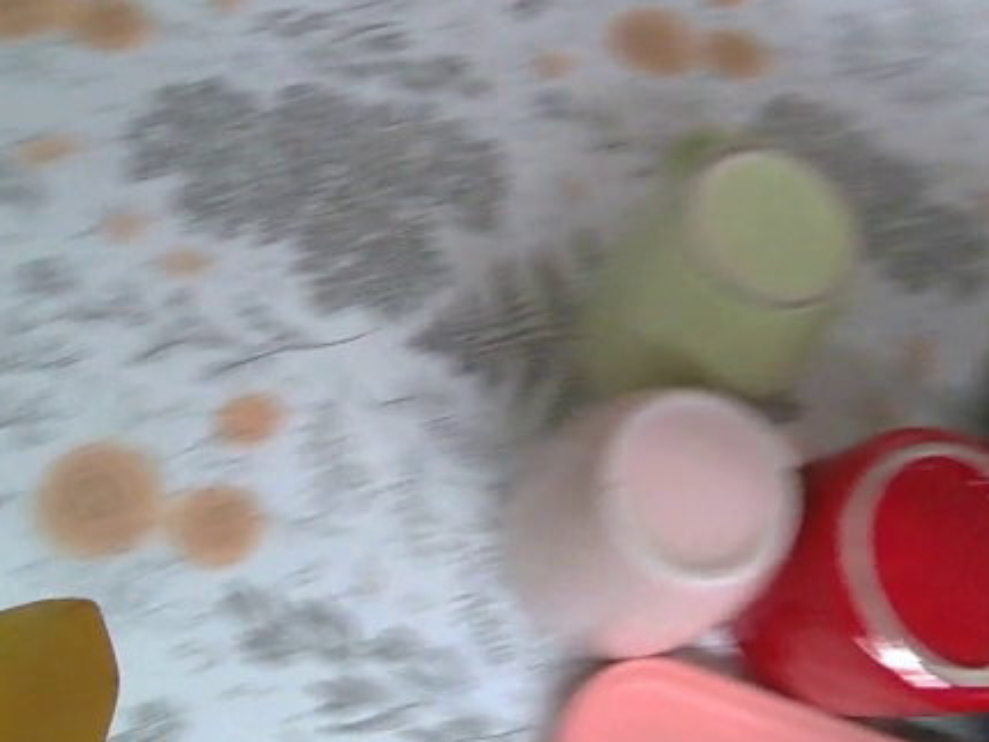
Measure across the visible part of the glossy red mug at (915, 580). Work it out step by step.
Actual size ~ 9.5 cm
Opposite edges: (852, 715), (981, 442)
Size in pixels = sqrt((981 - 852)**2 + (715 - 442)**2) = 302 px
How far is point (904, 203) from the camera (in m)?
0.416
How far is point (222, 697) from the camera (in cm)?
28.8
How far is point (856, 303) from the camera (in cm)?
38.9
